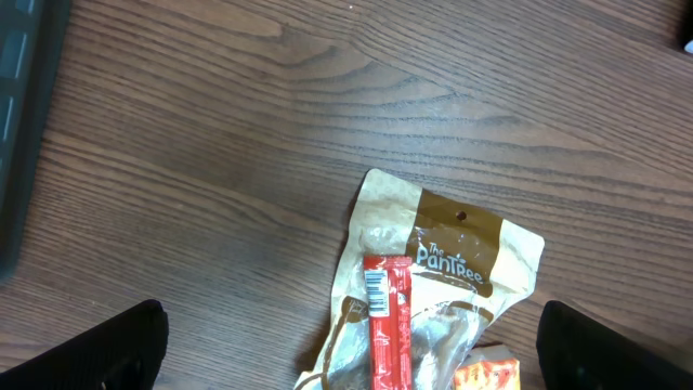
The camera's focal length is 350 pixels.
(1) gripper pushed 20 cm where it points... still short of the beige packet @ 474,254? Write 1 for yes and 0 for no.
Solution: 0
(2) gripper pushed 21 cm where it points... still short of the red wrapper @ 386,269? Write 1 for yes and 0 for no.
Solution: 0
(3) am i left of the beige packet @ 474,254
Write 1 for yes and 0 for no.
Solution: 1
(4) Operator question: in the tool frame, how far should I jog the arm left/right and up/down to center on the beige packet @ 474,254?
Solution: 9.4 cm to the right, then 7.9 cm down
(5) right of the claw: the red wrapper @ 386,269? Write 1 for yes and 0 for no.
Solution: 1
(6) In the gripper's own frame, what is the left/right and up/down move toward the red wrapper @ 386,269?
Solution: 2.7 cm to the right, then 8.1 cm down
